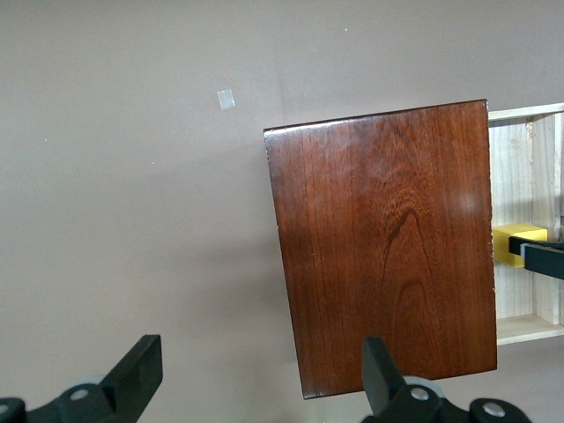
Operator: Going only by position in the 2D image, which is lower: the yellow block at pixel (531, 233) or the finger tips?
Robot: The finger tips
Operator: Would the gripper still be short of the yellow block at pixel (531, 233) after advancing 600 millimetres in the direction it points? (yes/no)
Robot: No
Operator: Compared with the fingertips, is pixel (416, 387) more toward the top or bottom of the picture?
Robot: Bottom
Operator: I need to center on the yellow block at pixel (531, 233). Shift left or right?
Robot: Right
